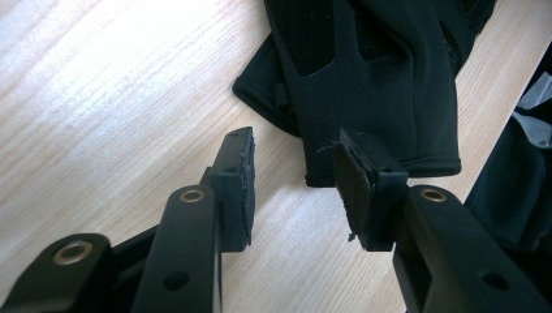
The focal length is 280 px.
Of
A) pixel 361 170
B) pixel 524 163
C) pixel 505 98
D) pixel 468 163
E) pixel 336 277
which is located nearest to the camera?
pixel 361 170

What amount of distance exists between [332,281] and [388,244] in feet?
0.228

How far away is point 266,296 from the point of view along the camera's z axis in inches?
5.11

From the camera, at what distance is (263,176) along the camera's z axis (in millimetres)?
139

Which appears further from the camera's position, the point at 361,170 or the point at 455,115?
the point at 455,115

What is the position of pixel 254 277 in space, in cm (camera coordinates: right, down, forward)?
(-1.0, 5.5, 13.0)

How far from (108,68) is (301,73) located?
86mm

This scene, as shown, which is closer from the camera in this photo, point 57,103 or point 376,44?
point 57,103

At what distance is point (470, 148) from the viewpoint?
18.4cm

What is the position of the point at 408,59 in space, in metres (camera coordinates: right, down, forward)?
(0.067, -0.049, 0.142)

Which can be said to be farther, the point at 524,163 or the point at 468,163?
the point at 524,163

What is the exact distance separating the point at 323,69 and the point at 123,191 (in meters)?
0.103

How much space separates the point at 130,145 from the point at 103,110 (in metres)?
0.019

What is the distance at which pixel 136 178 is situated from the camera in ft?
0.398

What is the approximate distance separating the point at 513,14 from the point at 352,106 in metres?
0.202

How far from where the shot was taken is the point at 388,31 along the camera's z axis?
14.1 cm

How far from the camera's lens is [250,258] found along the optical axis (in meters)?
0.131

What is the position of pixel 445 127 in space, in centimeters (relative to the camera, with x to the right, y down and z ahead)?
(8.6, -1.5, 14.2)

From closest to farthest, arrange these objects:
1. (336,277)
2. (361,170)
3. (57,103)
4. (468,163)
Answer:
(361,170), (57,103), (336,277), (468,163)

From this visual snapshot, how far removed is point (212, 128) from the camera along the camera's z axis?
0.135 meters

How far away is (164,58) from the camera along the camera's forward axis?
0.437 feet

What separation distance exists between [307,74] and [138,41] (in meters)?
0.080

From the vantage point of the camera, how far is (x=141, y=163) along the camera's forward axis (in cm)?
12.3
